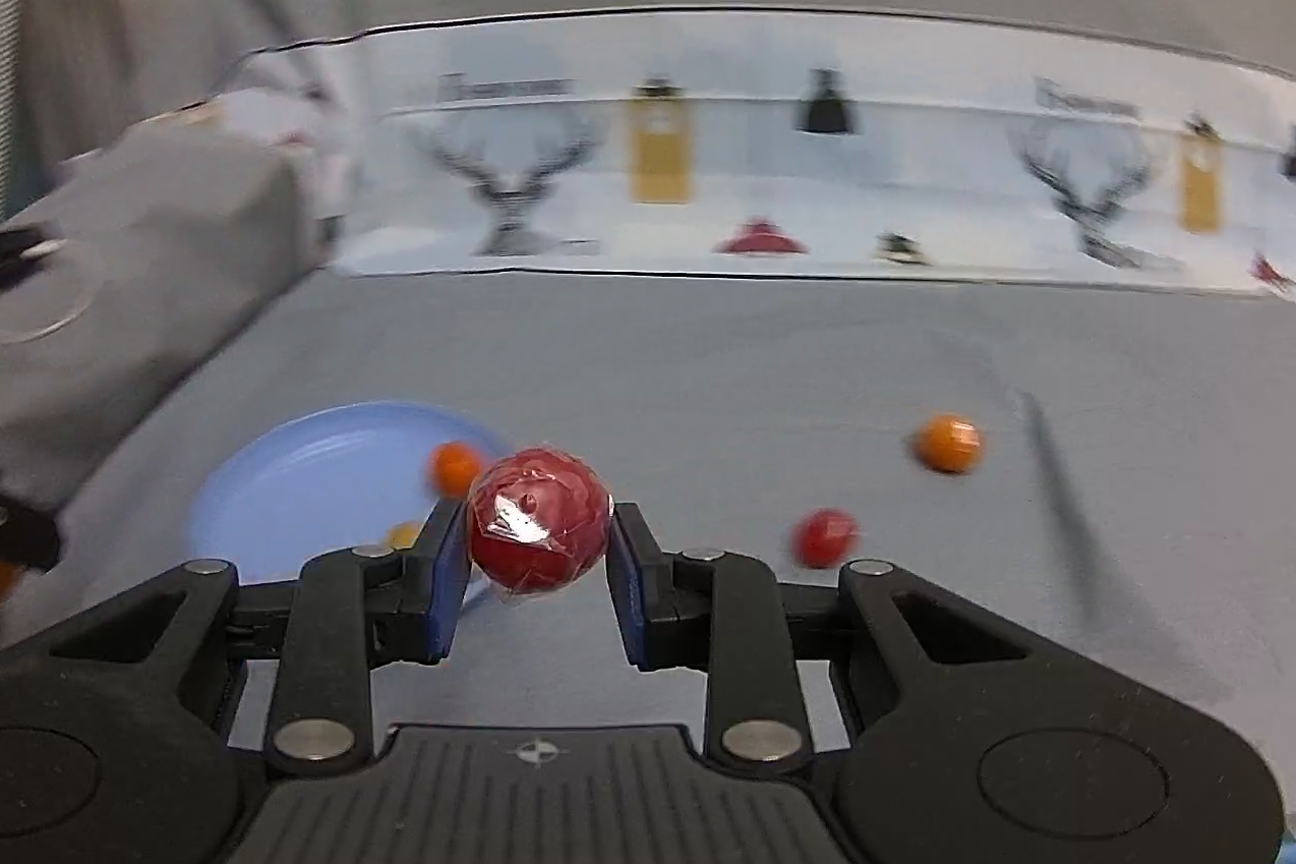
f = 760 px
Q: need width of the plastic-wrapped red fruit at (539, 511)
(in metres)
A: ~0.027 m
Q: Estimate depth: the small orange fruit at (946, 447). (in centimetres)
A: ~41.5 cm
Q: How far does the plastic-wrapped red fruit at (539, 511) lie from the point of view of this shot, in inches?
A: ~5.1 in
